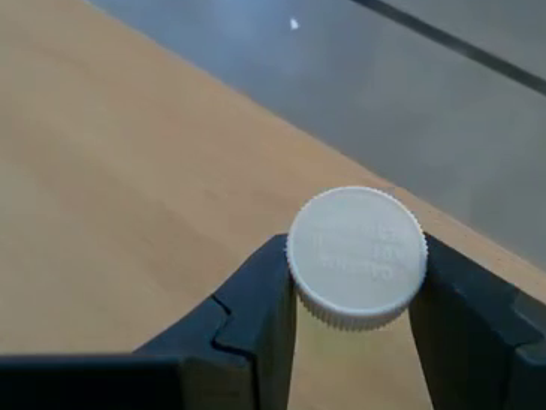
> The white cap — how wide is it in reality, in centimeters? Answer in JSON.
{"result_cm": 2.5}
> Along the viewing direction, how far away is the white cap, in centimeters? Answer in JSON.
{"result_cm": 8.9}
